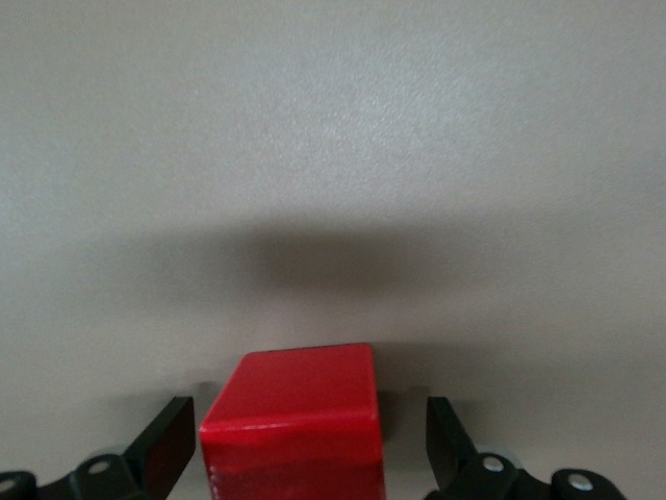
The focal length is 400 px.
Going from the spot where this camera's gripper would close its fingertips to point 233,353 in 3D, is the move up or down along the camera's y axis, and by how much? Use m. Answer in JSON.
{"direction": "up", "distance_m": 0.025}

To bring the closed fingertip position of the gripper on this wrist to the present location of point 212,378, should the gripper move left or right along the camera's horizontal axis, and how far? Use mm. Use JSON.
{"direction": "left", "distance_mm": 37}

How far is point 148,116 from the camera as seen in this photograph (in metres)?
0.141

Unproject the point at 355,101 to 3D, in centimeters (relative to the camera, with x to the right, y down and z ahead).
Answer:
(0.7, -5.3, 13.8)

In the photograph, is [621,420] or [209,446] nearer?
[209,446]

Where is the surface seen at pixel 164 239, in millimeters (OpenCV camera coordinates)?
(-63, -6, 147)

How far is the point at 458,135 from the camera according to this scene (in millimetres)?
139

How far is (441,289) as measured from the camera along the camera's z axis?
0.484 ft

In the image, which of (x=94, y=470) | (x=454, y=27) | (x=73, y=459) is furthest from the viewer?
(x=73, y=459)

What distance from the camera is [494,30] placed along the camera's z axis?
0.134m

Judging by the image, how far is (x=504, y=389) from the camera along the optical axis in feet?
0.500

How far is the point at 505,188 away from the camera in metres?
0.141

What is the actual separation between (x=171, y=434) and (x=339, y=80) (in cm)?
13.1

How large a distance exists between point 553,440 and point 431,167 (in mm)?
115

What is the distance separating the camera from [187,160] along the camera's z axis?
143 millimetres

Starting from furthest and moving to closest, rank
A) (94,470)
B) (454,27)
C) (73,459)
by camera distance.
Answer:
1. (73,459)
2. (454,27)
3. (94,470)

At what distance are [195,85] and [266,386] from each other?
10.4 centimetres

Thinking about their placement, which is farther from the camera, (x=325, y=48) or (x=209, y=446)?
(x=325, y=48)

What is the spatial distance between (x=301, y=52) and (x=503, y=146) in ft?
0.251

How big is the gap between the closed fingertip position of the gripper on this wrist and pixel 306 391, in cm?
4.8

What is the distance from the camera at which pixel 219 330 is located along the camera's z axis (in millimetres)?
152

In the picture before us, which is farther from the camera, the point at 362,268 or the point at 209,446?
the point at 362,268

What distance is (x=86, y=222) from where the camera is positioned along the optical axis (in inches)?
5.80

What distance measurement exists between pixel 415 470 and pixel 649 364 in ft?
0.318

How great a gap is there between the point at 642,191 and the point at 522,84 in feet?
0.186

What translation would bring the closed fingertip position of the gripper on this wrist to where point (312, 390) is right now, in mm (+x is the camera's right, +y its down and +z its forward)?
(3, -21, -43)

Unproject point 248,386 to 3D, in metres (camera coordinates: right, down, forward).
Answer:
(-0.028, 0.042, 0.127)
